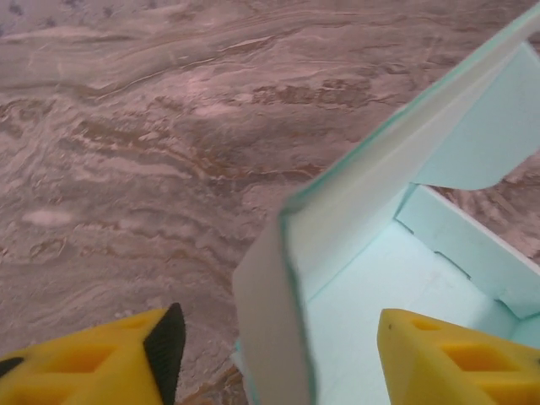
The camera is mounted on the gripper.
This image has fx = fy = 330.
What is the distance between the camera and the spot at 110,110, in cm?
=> 29.2 cm
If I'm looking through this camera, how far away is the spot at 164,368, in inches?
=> 3.1 in
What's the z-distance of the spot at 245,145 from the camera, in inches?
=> 10.9 in
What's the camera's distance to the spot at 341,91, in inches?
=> 12.7 in
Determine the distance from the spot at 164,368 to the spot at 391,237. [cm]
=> 18.8 cm
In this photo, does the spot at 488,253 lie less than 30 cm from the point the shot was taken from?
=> yes
